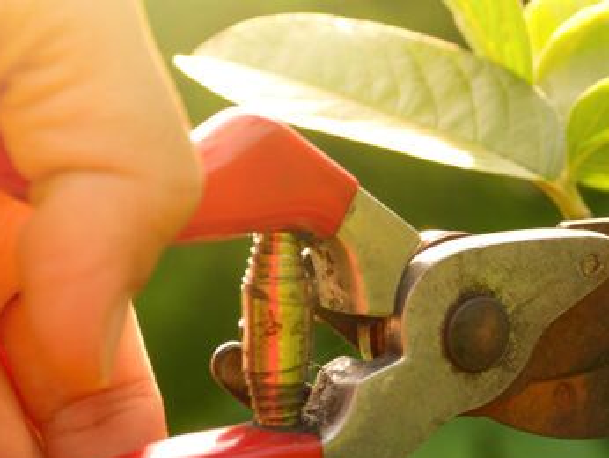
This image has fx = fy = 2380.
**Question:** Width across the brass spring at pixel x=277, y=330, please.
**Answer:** 1.3 centimetres.

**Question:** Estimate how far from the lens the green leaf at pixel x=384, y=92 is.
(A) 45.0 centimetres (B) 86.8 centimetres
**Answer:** A

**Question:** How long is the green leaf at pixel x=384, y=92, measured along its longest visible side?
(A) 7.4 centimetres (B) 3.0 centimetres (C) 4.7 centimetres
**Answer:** A

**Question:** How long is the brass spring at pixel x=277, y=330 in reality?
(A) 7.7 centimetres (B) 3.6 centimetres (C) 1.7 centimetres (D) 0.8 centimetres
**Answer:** B

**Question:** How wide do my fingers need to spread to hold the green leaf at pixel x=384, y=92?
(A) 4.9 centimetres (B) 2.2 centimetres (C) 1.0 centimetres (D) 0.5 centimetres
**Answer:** B

